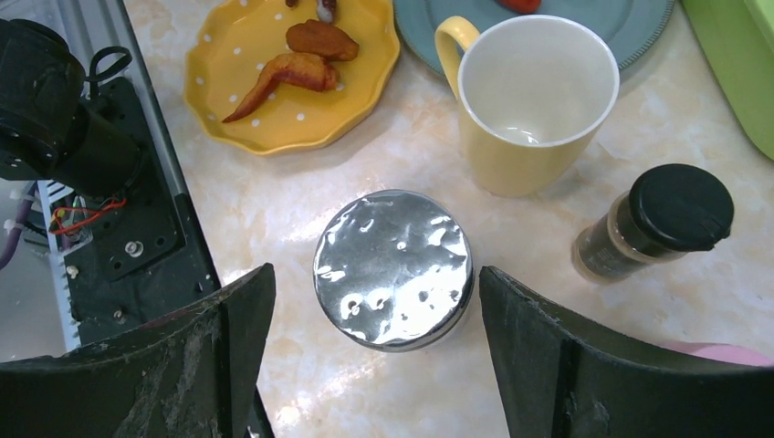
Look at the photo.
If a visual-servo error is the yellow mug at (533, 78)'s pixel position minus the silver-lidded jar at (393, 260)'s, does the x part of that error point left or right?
right
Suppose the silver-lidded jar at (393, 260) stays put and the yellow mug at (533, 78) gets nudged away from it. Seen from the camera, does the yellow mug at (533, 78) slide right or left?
right
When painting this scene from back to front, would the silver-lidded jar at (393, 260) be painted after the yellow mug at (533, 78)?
yes
